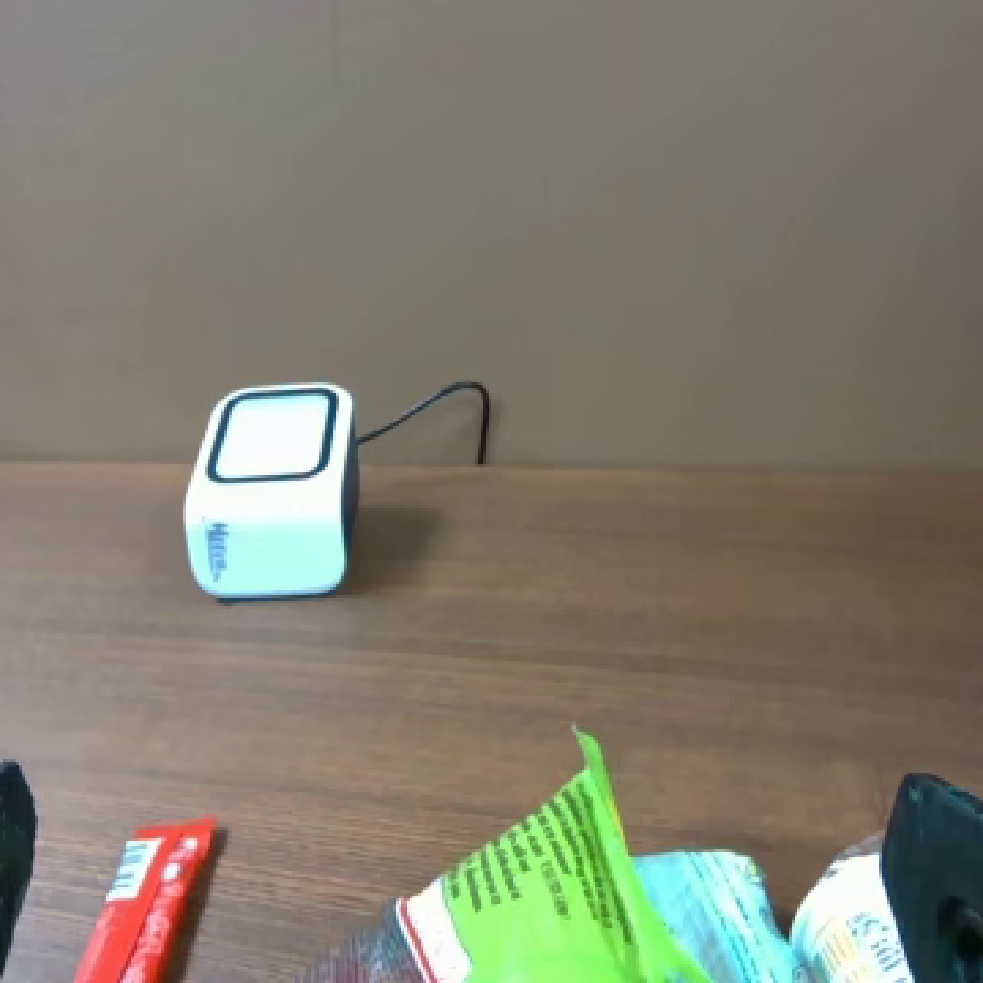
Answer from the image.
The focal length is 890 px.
What is the two-direction offset between the gripper axis and the red-edged packet at (x=167, y=850)? In centimetres, please. 11.0 centimeters to the left and 19.0 centimeters down
how far is the red-edged packet at (x=167, y=850) in front of gripper along the direction its pointing
In centimetres, please. 17.2 centimeters
